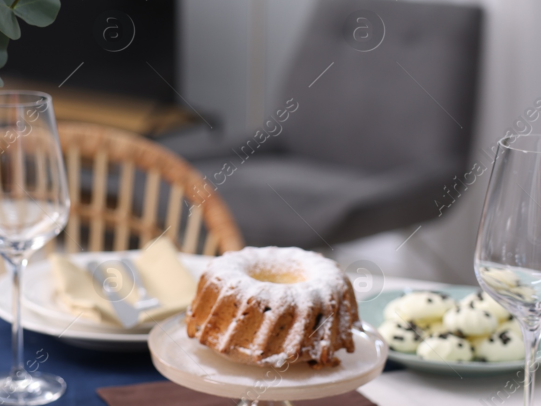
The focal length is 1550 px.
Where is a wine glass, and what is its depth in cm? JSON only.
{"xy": [537, 260], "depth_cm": 118.5}
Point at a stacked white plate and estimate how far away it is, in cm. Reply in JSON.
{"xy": [64, 319], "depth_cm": 144.6}
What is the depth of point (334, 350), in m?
1.229
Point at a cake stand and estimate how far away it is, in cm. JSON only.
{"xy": [262, 386], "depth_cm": 119.3}
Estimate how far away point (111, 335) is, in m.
1.417
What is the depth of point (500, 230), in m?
1.196
